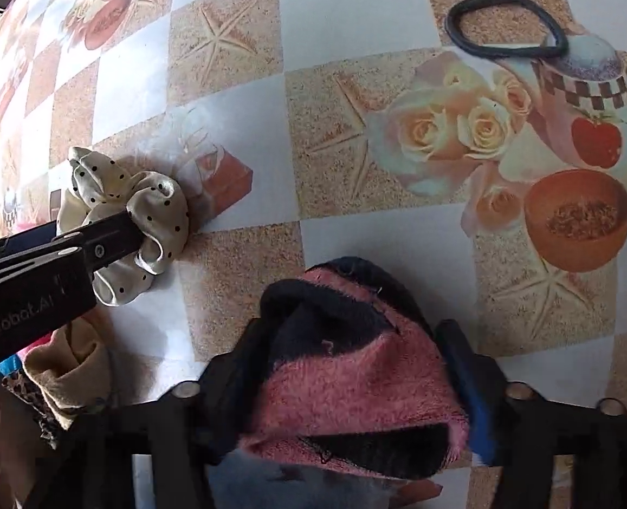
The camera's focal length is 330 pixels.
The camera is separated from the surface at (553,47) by 87 mm.
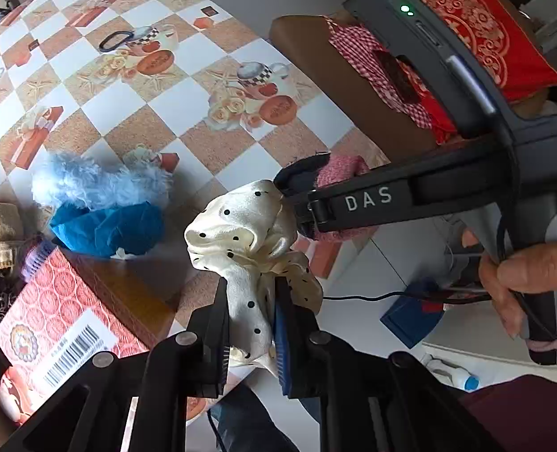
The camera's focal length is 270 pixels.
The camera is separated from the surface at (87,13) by 257 mm.
